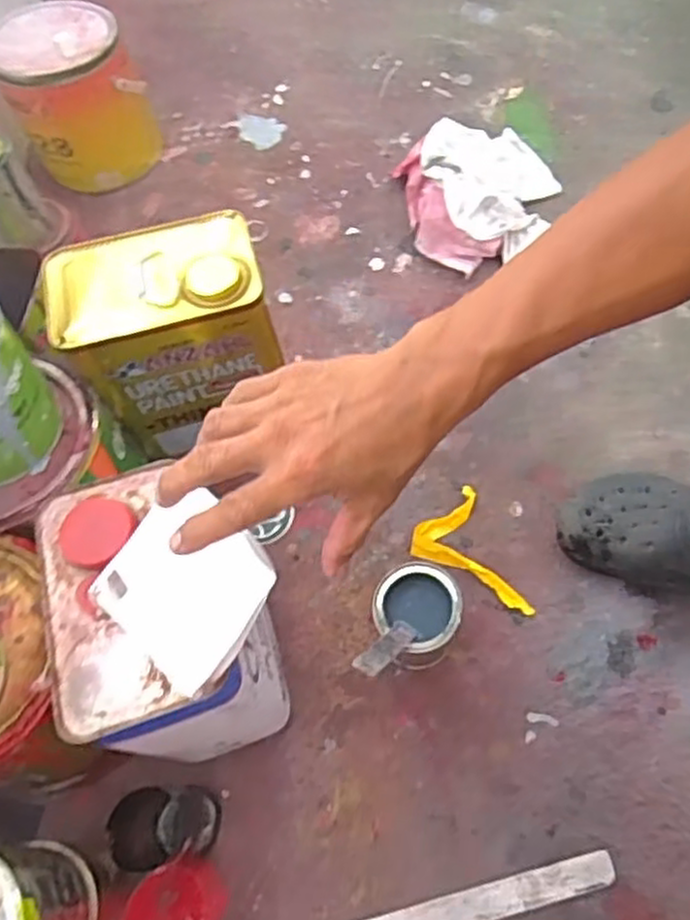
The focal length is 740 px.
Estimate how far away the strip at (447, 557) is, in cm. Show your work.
Endpoints: (465, 484), (531, 617)
Physical size ≈ 14.8 cm
Size in pixels = √((531 − 465)² + (617 − 484)²) = 148 px
Depth = focal length × physical size ÷ size in pixels = 740 × 14.8 ÷ 148 = 74.0 cm
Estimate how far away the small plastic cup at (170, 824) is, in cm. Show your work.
Endpoints: (105, 829), (220, 829)
Physical size ≈ 8.8 cm
Size in pixels = 220 − 105 = 115 px
Depth = focal length × physical size ÷ size in pixels = 740 × 8.8 ÷ 115 = 56.6 cm
